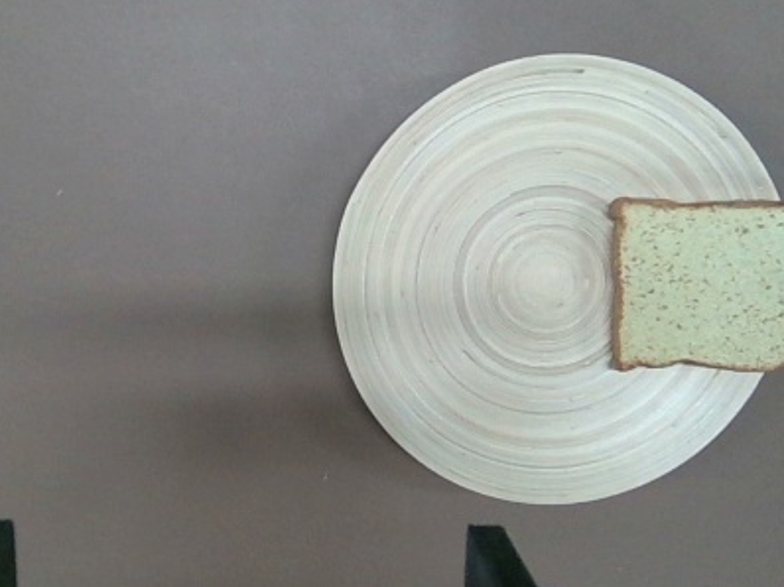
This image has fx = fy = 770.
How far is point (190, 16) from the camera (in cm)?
51.9
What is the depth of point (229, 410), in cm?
55.4
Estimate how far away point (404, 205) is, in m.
0.509
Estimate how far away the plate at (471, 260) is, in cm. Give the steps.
True size: about 29.9 cm
Opposite edges: (531, 500), (571, 55)
Apparent size = sqrt((571 - 531)^2 + (500 - 55)^2) = 447 px
Depth = focal length * true size / apparent size = 770 * 29.9 / 447 = 51.5 cm
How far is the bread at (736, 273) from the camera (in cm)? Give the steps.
True size: about 10.8 cm
Opposite edges: (735, 368), (737, 201)
Apparent size = sqrt((737 - 735)^2 + (368 - 201)^2) = 167 px
Depth = focal length * true size / apparent size = 770 * 10.8 / 167 = 49.8 cm
